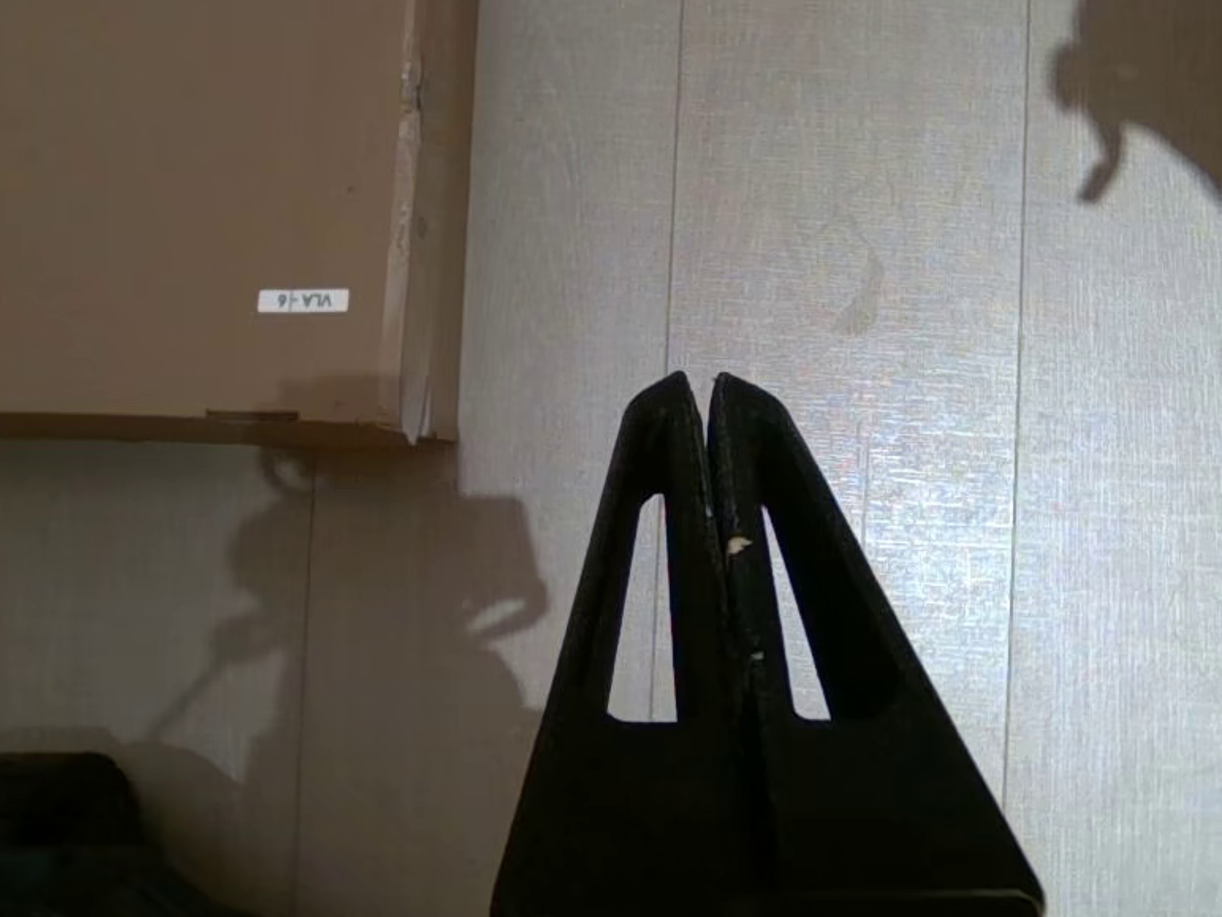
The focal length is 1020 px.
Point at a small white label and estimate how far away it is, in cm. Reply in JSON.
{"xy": [279, 301], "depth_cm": 42.1}
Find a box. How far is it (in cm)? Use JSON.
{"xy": [76, 187], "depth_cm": 43.0}
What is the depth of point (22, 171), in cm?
43.3
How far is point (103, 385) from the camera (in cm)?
42.3
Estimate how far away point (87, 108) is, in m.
0.432
